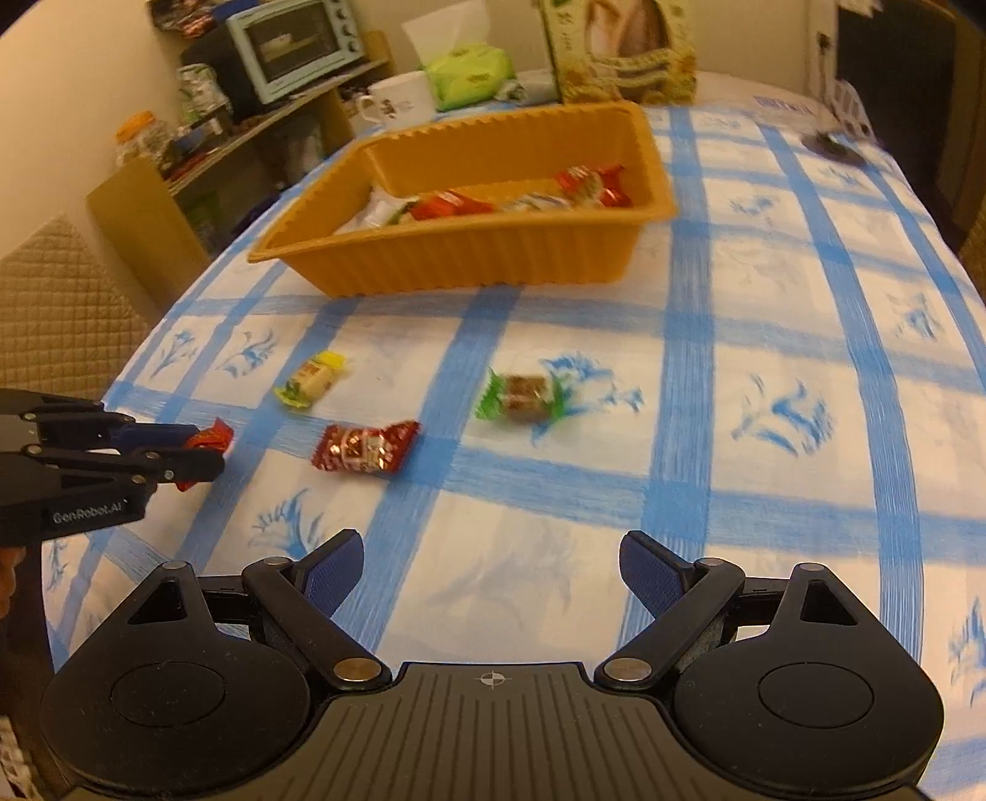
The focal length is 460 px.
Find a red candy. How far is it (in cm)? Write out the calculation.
Location: (344, 448)
Edges: (365, 427), (365, 472)
Size in the image = 472 - 427 = 45 px
True size ≈ 2.2 cm
Depth = focal length × true size / size in the image = 460 × 2.2 / 45 = 22.5 cm
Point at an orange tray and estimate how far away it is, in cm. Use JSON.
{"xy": [491, 157], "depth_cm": 37.0}
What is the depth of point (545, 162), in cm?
36.2
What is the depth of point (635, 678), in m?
0.06
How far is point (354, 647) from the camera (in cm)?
6.2
